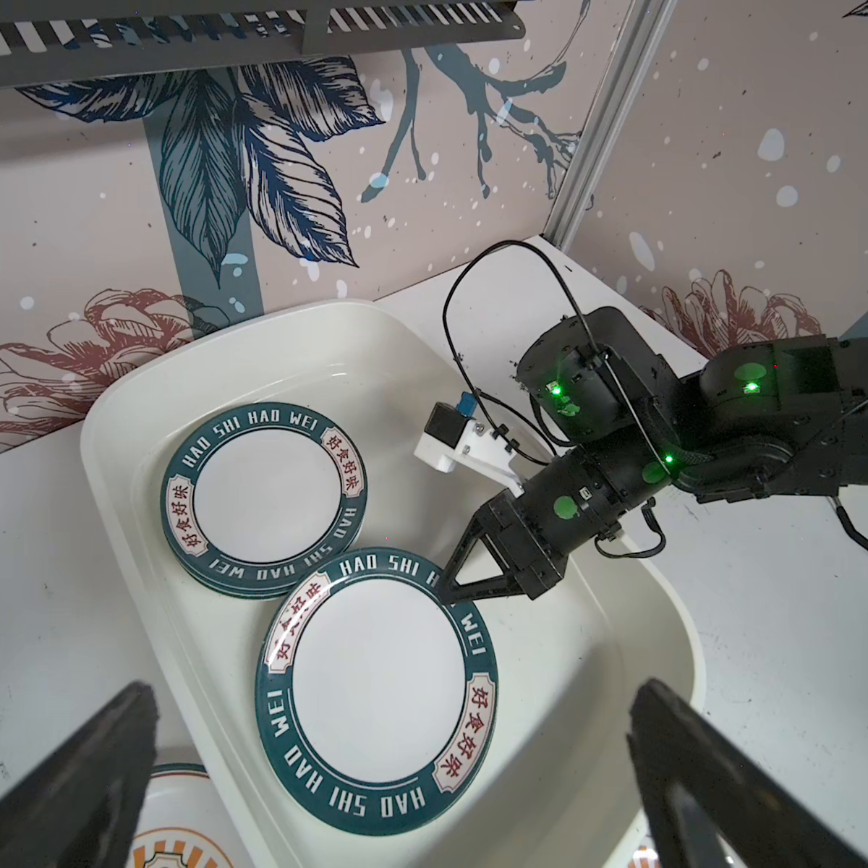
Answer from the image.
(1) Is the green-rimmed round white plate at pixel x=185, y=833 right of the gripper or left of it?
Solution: Left.
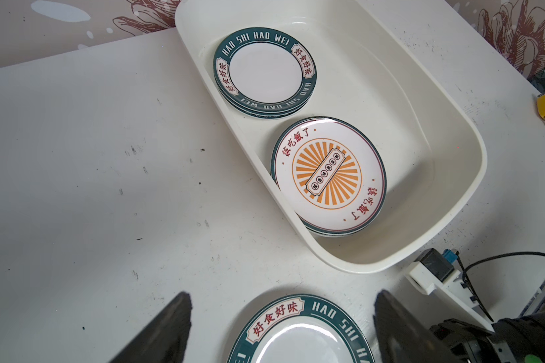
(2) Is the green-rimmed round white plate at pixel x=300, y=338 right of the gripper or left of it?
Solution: Right.
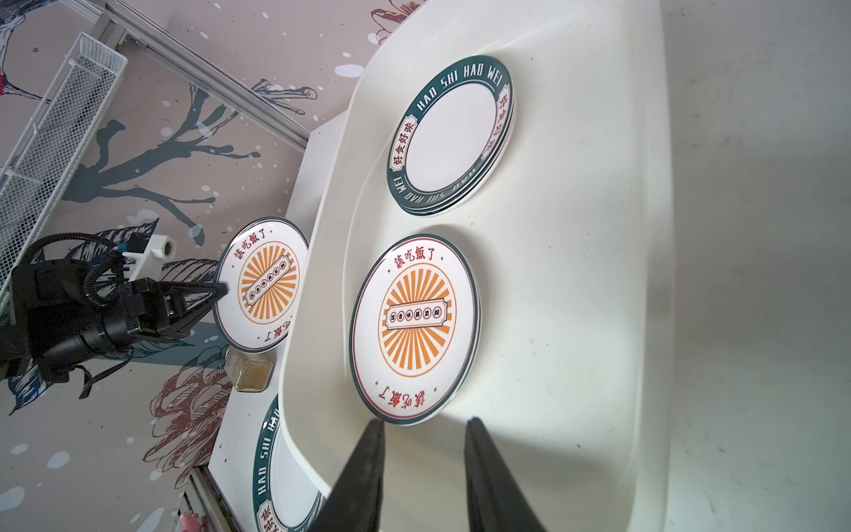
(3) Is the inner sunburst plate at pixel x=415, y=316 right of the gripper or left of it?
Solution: Left.
